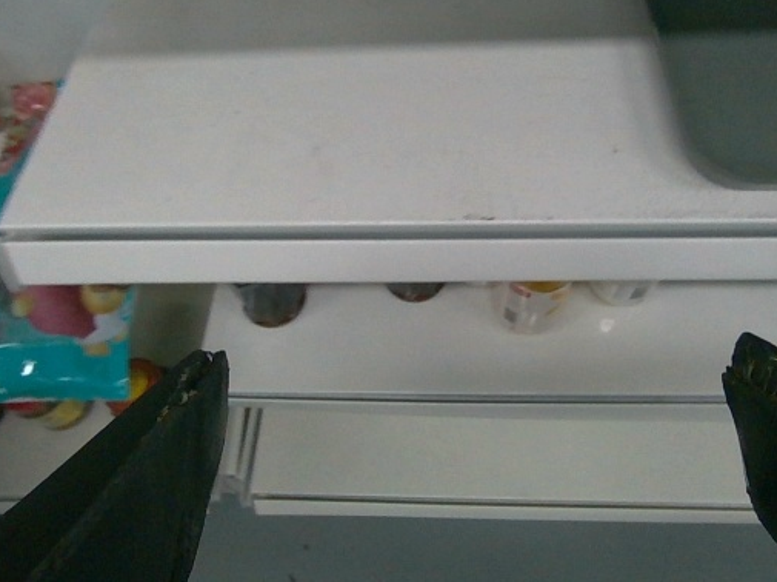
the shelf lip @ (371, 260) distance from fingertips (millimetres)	212
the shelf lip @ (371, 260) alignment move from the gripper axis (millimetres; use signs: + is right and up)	[-29, -102]
